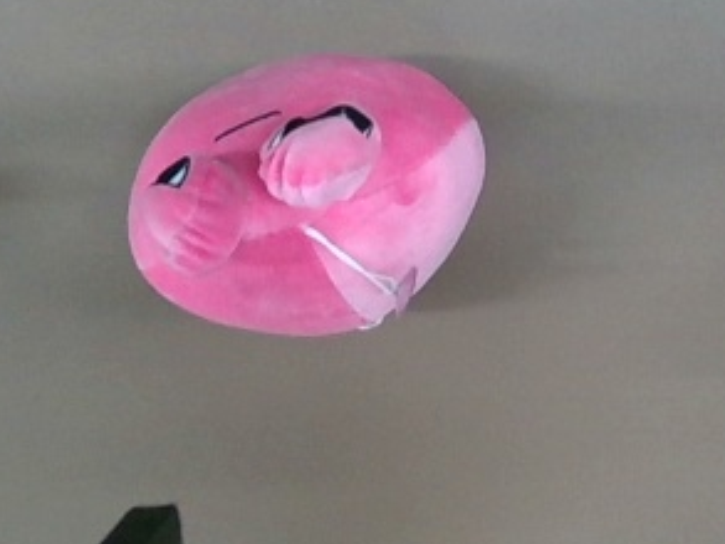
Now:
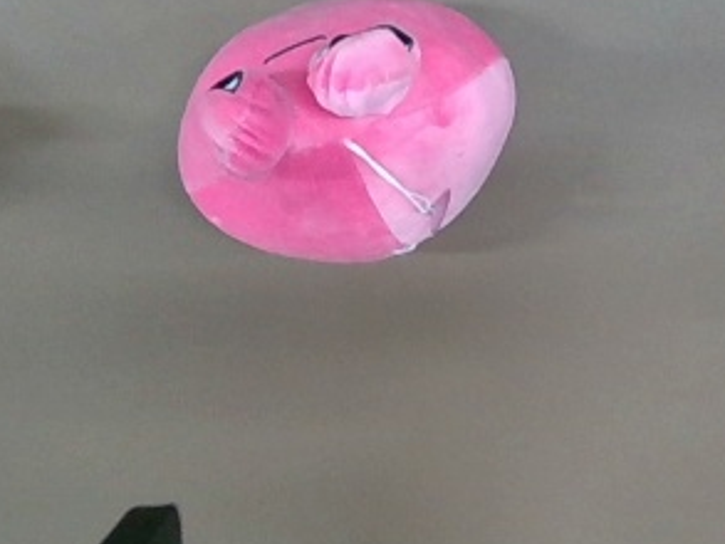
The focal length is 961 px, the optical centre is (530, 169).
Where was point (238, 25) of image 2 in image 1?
[192, 80]
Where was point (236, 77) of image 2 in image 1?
[183, 167]
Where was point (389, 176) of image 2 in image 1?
[351, 260]
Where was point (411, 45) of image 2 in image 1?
[371, 129]
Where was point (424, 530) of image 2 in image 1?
out of view
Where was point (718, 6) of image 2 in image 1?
[697, 54]
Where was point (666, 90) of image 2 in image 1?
[644, 142]
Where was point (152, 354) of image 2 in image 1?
[110, 420]
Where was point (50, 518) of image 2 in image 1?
out of view
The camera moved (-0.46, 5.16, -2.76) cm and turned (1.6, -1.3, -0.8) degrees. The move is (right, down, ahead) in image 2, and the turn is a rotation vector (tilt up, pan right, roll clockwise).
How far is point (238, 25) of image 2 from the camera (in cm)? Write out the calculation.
In image 1: (192, 80)
Lens distortion: small
Without the rotation = (192, 80) rotated by (-1.6, 1.3, 0.8) degrees = (218, 103)
Disparity in y = 103 - 25 = 78 px
Pixels from centre = 103 - 169 = -66 px
Depth = (focal length * move down - pixels from centre * move ahead) / disparity = (961 * 5.16 - (-66) * (-2.76)) / 78 = (4958.76 - 182.16) / 78 = 4776.6 / 78 = 61.2 cm
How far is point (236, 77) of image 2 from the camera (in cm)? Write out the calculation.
In image 1: (183, 167)
Lens distortion: small
Without the rotation = (183, 167) rotated by (-1.6, 1.3, 0.8) degrees = (207, 189)
Disparity in y = 189 - 77 = 112 px
Pixels from centre = 189 - 169 = 20 px
Depth = (focal length * move down - pixels from centre * move ahead) / disparity = (961 * 5.16 - 20 * (-2.76)) / 112 = (4958.76 - (-55.2)) / 112 = 5013.96 / 112 = 44.8 cm
